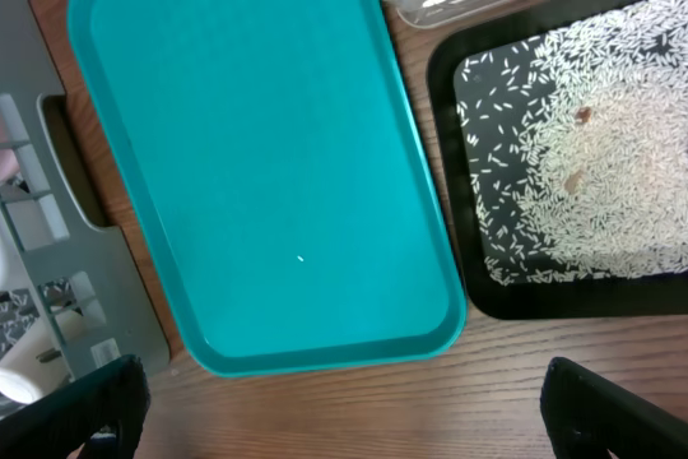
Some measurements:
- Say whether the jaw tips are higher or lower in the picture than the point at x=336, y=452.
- higher
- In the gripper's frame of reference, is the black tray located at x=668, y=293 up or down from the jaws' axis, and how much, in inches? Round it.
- 3 in down
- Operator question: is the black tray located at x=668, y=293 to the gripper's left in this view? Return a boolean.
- false
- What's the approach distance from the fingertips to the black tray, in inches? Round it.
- 6 in
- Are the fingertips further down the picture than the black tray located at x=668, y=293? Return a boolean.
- true
